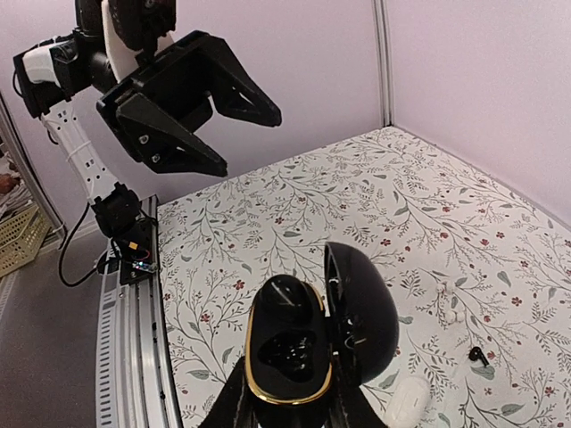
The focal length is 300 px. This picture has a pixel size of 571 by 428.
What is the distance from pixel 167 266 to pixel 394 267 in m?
0.40

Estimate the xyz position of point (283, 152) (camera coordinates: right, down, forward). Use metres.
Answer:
(-0.009, -0.167, 0.847)

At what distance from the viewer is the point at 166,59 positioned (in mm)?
182

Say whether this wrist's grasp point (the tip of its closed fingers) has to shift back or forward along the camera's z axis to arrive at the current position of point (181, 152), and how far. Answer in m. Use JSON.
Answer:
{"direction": "forward", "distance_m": 0.107}

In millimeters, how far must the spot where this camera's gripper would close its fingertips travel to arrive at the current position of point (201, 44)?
203

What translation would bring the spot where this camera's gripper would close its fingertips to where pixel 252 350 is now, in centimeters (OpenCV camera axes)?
(-1.0, -1.6, -1.9)

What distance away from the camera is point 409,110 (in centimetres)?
79.7

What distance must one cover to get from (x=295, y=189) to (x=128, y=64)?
1.677 ft

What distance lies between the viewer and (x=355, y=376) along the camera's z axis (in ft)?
0.22

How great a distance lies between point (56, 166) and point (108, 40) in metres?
0.66

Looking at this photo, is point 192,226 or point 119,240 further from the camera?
point 192,226

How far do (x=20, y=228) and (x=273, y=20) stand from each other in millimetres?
982

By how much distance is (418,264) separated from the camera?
43.5 centimetres

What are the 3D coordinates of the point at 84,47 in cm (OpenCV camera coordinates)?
(-19.6, -15.9, 22.0)

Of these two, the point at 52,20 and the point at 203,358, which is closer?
the point at 203,358

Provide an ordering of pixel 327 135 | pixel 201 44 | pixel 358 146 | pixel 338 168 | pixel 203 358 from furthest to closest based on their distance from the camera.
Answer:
pixel 327 135 → pixel 358 146 → pixel 338 168 → pixel 203 358 → pixel 201 44

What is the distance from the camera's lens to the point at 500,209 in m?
0.49

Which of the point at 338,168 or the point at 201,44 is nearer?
the point at 201,44

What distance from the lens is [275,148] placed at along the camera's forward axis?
0.83 m

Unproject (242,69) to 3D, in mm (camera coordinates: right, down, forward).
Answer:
(-29, -94, 186)

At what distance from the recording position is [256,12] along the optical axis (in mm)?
620

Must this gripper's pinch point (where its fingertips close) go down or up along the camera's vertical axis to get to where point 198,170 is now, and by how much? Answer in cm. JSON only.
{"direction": "up", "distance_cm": 7.9}

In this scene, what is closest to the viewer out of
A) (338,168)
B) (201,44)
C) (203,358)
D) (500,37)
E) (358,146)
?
(201,44)

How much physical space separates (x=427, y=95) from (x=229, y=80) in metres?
0.69

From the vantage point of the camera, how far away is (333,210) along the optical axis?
1.912 feet

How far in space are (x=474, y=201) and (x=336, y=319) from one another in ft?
1.86

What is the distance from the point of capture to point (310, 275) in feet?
1.52
